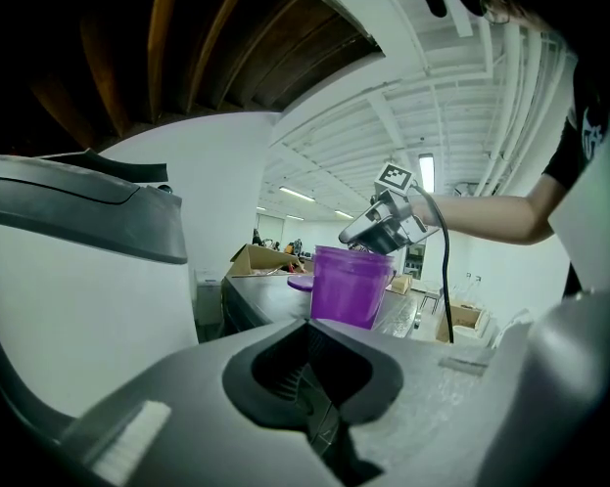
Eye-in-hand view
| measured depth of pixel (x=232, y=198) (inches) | 52.5 |
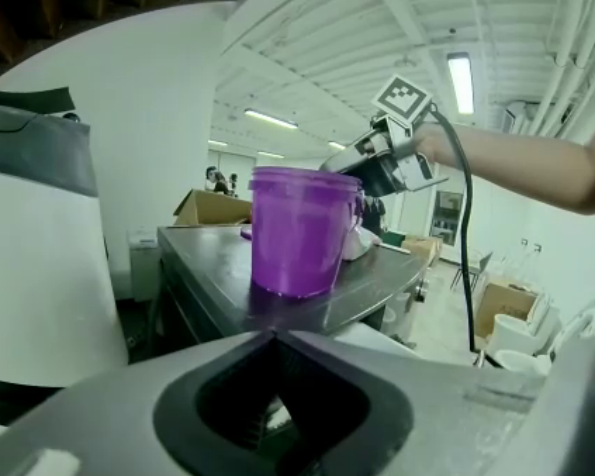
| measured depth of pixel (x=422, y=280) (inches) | 20.0 |
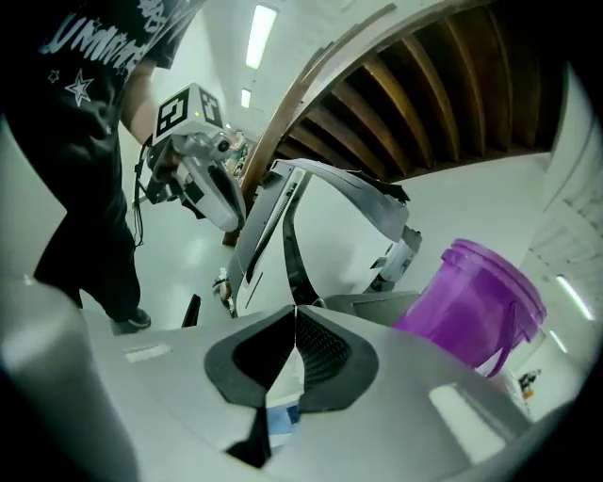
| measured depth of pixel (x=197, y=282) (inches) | 38.6 |
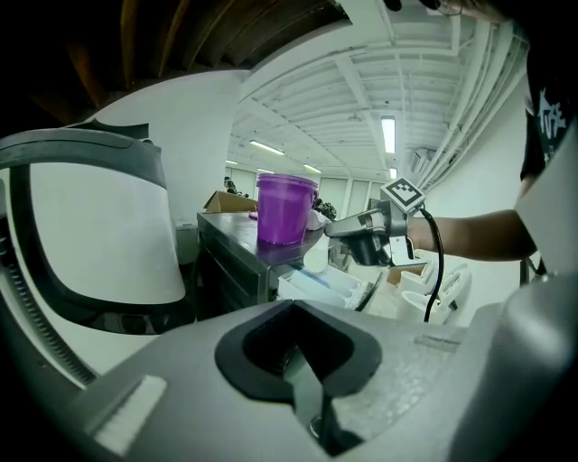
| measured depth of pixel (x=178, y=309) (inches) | 10.4 |
